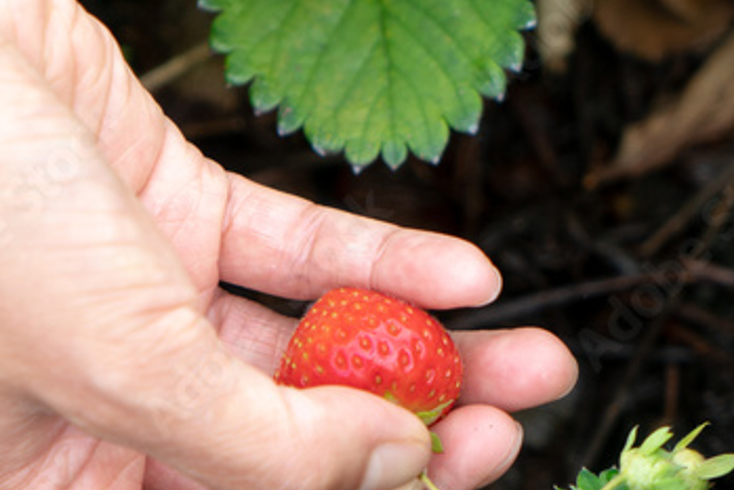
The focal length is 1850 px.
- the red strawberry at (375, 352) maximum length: 2.7 centimetres.
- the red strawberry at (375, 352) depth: 29.0 centimetres.
